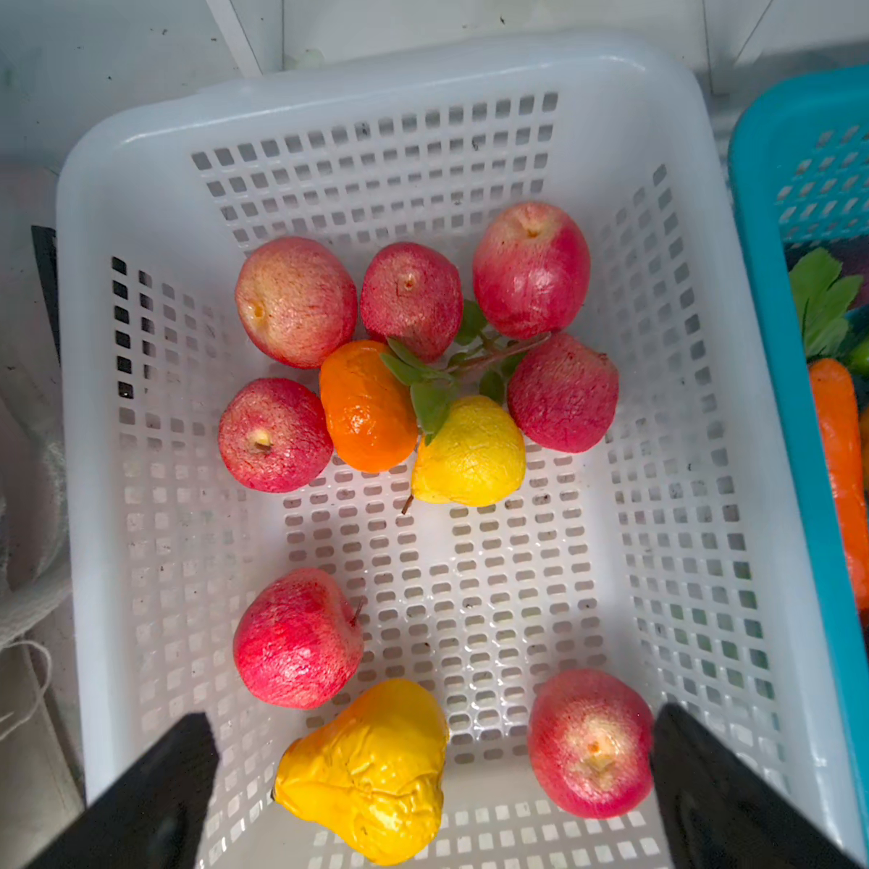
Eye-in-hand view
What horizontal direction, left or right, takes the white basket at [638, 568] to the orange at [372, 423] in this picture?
Left
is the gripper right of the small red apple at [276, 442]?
Yes
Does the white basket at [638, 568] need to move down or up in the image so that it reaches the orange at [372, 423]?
Up
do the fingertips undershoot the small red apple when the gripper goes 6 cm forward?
Yes
